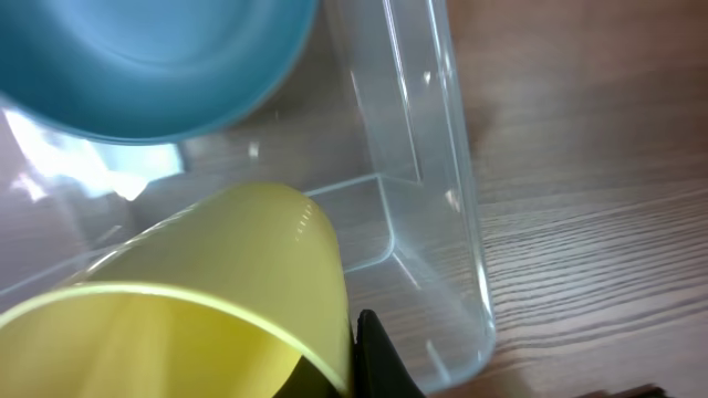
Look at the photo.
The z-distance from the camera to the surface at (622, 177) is 33.4 cm.
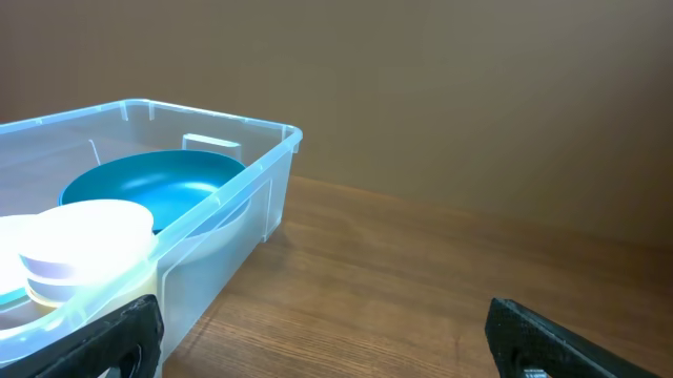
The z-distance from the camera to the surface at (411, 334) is 33.5 cm.
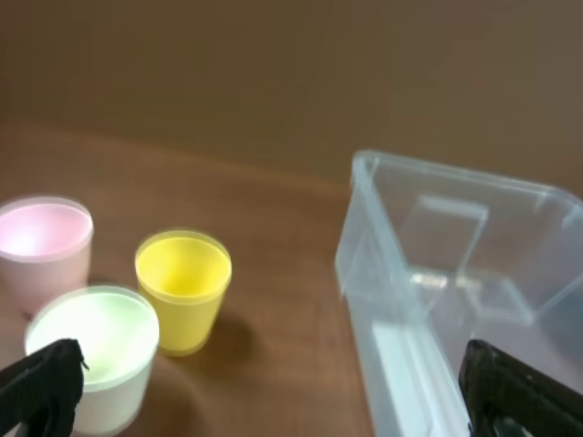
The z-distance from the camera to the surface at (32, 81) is 56.7 cm.
